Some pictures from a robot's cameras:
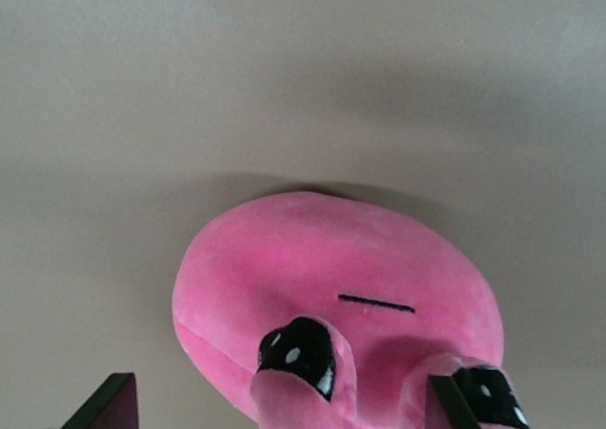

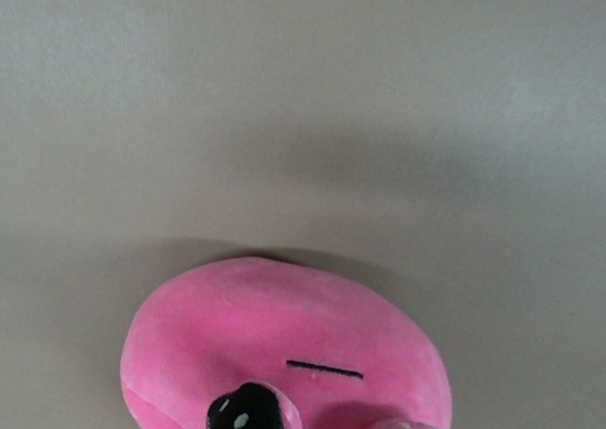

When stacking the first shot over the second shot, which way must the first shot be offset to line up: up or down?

Down

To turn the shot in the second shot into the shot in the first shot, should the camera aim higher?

No

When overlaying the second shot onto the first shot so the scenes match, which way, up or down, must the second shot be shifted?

Up

